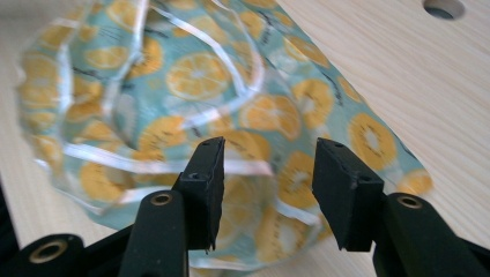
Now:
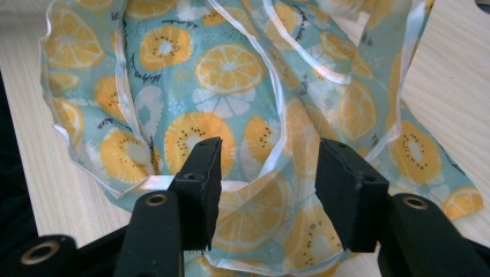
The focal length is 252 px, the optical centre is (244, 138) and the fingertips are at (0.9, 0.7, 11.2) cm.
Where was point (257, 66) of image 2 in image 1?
[223, 72]
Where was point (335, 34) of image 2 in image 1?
[298, 37]
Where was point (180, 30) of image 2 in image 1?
[151, 42]
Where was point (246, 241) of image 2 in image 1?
[221, 239]
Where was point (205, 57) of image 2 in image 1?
[175, 66]
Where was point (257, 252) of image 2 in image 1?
[231, 247]
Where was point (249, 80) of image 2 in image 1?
[216, 85]
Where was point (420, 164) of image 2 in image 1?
[377, 152]
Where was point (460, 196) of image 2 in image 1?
[412, 179]
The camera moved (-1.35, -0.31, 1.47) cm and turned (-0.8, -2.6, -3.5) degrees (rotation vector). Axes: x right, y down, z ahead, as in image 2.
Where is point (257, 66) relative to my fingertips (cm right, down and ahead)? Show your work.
In image 1: (223, 72)
Lens distortion: small
Corrected for the turn = (223, 72) rotated by (0.8, 2.6, 3.5) degrees = (239, 68)
Parallax in x = 239 - 257 = -18 px
Pixels from centre = 239 - 244 = -5 px
Depth = (focal length × move right - pixels from centre × move ahead) / parallax = (252 × (-1.35) - (-5) × 1.47) / (-18) = (-340.2 - (-7.35)) / (-18) = -332.85 / (-18) = 18.5 cm
Right of the camera = (x - centre x) × depth / focal length = (257 - 244) × 18.5 / 252 = 1.0 cm
Down from the camera = (y - centre y) × depth / focal length = (66 - 138) × 18.5 / 252 = -5.3 cm
Offset = (right, down, depth) - fingertips = (1.0, -5.3, 18.5) - (0.9, 0.7, 11.2) = (0.1, -6.0, 7.3) cm
Is that point where the fingertips would close? no
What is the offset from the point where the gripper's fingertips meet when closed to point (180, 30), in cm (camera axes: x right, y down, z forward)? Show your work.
In image 1: (151, 42)
Lens distortion: small
Corrected for the turn = (151, 42) rotated by (0.8, 2.6, 3.5) degrees = (169, 34)
Parallax in x = 169 - 180 = -11 px
Pixels from centre = 169 - 244 = -75 px
Depth = (focal length × move right - pixels from centre × move ahead) / parallax = (252 × (-1.35) - (-75) × 1.47) / (-11) = (-340.2 - (-110.25)) / (-11) = -229.95 / (-11) = 20.9 cm
Right of the camera = (x - centre x) × depth / focal length = (180 - 244) × 20.9 / 252 = -5.3 cm
Down from the camera = (y - centre y) × depth / focal length = (30 - 138) × 20.9 / 252 = -9.0 cm
Offset = (right, down, depth) - fingertips = (-5.3, -9.0, 20.9) - (0.9, 0.7, 11.2) = (-6.2, -9.7, 9.7) cm
Is that point where the fingertips would close? no
